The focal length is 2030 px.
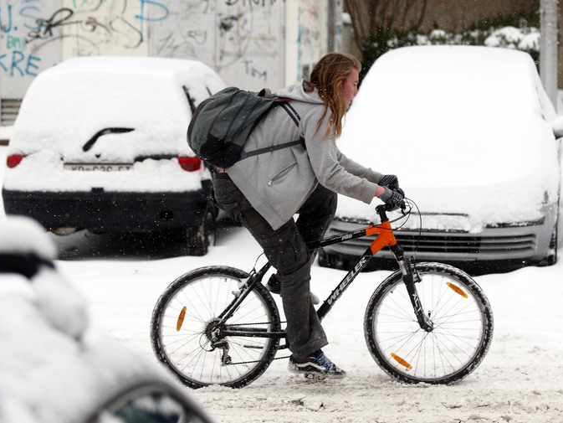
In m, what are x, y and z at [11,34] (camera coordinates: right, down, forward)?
(-4.36, -2.85, 32.77)

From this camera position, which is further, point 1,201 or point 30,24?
point 30,24

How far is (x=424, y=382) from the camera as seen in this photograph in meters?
10.1

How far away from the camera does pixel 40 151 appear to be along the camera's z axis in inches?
632

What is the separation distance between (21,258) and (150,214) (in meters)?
12.8

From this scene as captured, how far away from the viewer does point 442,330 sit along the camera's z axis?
33.5 ft

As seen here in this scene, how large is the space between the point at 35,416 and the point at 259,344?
7.19 metres

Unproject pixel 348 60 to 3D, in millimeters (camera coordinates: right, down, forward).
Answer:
(301, -677, 9124)

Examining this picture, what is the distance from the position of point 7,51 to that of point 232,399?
78.0ft

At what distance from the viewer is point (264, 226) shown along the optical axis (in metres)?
9.35

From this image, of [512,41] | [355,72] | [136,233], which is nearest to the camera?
[355,72]

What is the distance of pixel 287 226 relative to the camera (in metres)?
9.39

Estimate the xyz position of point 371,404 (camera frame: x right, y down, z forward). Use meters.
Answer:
(0.41, 0.89, 9.36)

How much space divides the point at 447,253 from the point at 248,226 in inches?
206

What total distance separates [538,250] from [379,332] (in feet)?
15.9

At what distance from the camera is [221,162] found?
9150 millimetres

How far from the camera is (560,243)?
660 inches

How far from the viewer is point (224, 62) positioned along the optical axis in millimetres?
33724

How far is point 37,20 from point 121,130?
17247mm

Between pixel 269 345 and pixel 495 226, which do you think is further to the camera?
pixel 495 226

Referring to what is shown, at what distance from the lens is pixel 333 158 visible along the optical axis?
9046mm

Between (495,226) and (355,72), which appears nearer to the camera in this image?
(355,72)

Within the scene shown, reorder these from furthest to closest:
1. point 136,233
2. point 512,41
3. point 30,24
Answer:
point 512,41 > point 30,24 > point 136,233
